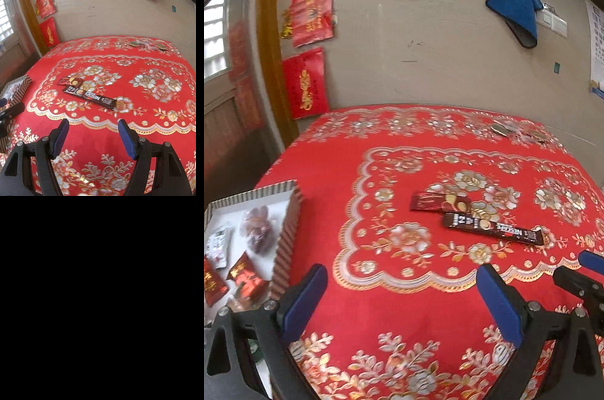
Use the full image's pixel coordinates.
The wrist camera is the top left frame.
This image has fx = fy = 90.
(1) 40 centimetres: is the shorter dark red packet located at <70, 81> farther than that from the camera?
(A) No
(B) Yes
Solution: (A)
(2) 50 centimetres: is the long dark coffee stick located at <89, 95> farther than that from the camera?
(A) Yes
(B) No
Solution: (B)
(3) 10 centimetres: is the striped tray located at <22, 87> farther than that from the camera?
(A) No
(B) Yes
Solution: (B)
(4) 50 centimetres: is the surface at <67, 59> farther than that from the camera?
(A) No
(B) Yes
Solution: (A)
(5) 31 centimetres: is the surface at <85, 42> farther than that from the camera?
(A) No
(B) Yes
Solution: (B)
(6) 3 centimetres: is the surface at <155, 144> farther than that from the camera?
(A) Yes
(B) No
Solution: (A)
